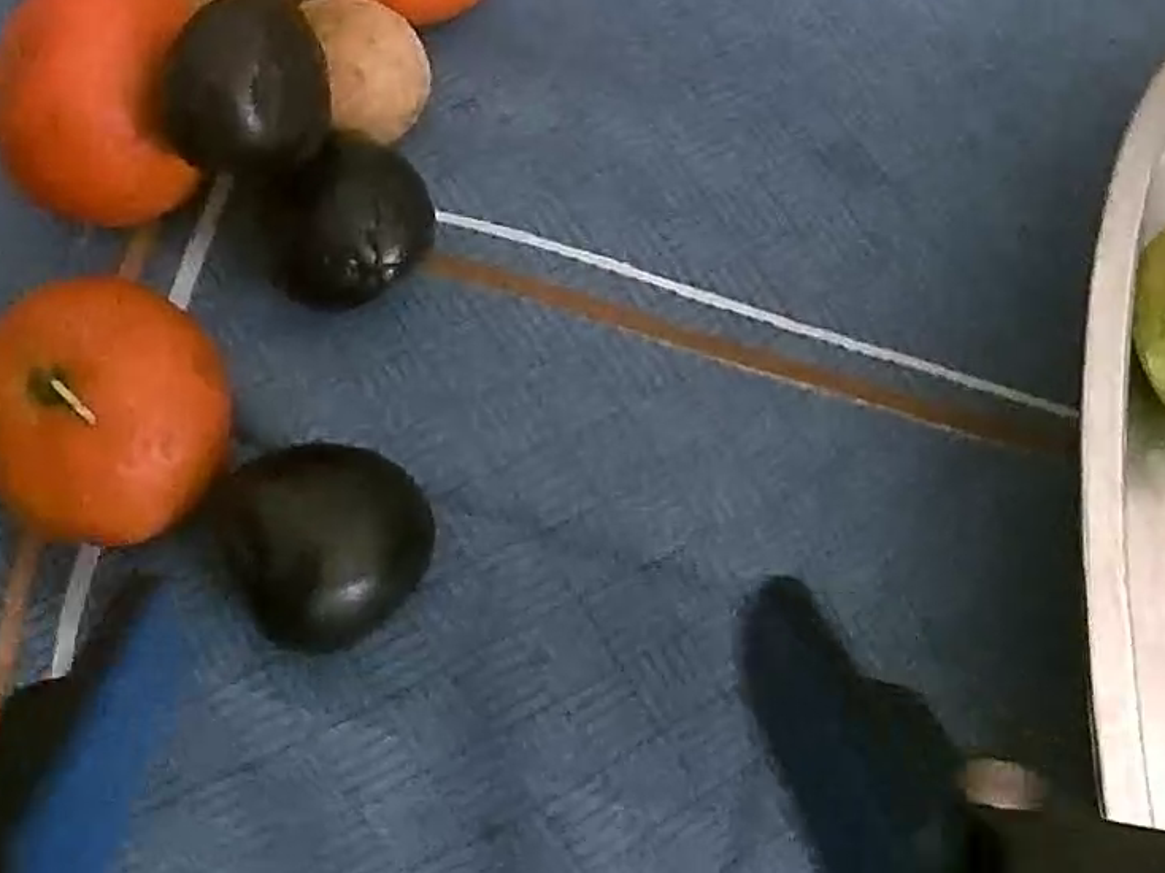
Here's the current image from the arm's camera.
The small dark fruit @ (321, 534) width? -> The true width of the small dark fruit @ (321, 534) is 1.0 in.
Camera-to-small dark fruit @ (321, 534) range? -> The small dark fruit @ (321, 534) lies at roughly 4.6 in from the camera.
